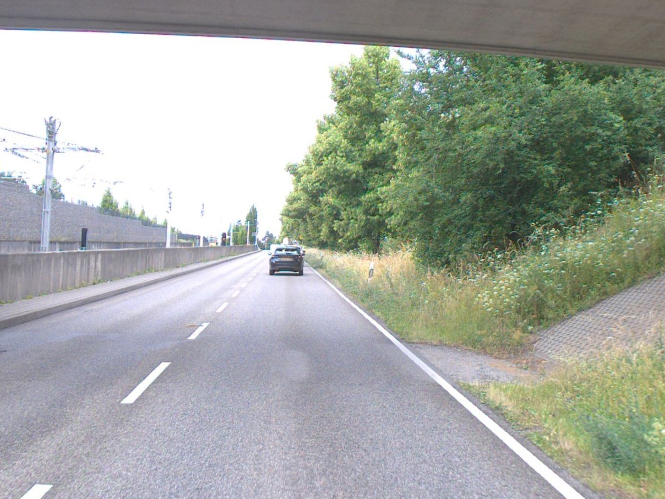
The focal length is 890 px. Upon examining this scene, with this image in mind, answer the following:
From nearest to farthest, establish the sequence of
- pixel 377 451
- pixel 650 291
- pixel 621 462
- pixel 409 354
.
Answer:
1. pixel 621 462
2. pixel 377 451
3. pixel 409 354
4. pixel 650 291

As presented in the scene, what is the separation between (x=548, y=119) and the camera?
20.2 m

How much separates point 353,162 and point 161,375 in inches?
1191

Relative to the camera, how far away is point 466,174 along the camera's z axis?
21337 mm

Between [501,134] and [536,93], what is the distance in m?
1.40

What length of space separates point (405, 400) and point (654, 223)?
353 inches

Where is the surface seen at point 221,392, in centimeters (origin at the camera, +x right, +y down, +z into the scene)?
(-117, 143, 929)

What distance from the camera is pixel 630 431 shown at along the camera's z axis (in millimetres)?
6761

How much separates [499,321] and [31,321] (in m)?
8.83

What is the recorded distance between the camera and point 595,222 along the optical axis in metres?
18.7

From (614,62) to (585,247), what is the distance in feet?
10.8

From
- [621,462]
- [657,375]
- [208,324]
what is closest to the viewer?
[621,462]

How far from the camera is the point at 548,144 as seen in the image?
20.1 m

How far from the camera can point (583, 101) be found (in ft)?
65.1

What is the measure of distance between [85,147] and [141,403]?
3079 cm

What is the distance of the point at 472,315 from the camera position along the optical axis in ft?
53.6

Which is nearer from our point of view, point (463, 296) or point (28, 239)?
point (463, 296)

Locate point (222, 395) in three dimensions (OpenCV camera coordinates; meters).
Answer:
(-1.13, 1.43, 9.10)

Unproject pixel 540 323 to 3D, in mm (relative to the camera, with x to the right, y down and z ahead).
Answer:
(3700, 1259, 15930)

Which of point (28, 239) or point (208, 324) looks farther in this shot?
point (28, 239)

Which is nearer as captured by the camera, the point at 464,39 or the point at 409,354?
the point at 409,354

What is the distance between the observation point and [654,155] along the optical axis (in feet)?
67.9

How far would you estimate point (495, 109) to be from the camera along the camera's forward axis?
19.9 metres
